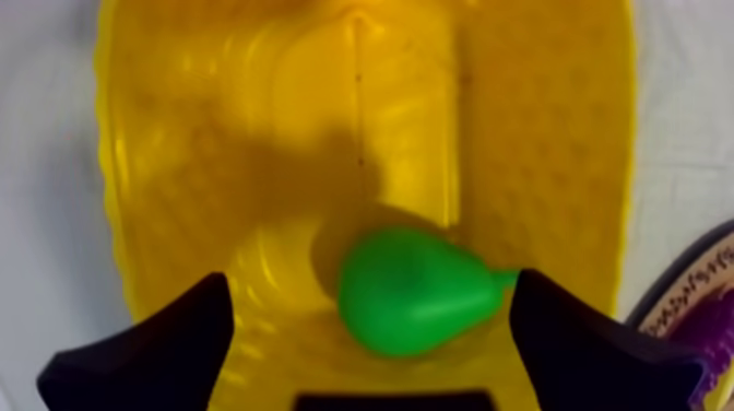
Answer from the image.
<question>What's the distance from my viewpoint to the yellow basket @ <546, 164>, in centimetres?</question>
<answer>Around 18.6 cm.</answer>
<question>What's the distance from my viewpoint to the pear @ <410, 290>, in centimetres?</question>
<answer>Around 19.1 cm.</answer>
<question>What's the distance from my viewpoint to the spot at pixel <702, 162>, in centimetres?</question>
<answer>Around 25.7 cm.</answer>
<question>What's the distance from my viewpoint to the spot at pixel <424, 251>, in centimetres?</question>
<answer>Around 20.0 cm.</answer>
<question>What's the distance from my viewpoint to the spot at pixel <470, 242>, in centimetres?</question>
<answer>Around 24.3 cm.</answer>
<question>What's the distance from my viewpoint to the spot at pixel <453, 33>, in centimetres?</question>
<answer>Around 21.8 cm.</answer>
